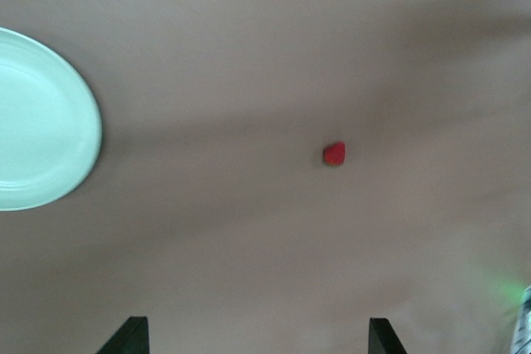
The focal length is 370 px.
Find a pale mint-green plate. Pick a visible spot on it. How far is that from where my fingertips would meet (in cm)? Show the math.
Where the fingertips would meet: at (260, 325), depth ≈ 16.4 cm
Pale mint-green plate: at (36, 111), depth ≈ 42.1 cm
Ahead = object depth - fingertip depth = 42.1 - 16.4 = 25.7 cm
Right of the fingertips ≈ -27.2 cm
Down from the fingertips ≈ -14.6 cm
Distance = sqrt(ahead^2 + right^2 + down^2) = sqrt(25.7^2 + (-27.2)^2 + (-14.6)^2) = 40.2 cm
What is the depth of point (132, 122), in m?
0.463
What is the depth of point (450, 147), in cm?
64.2
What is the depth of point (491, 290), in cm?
80.5
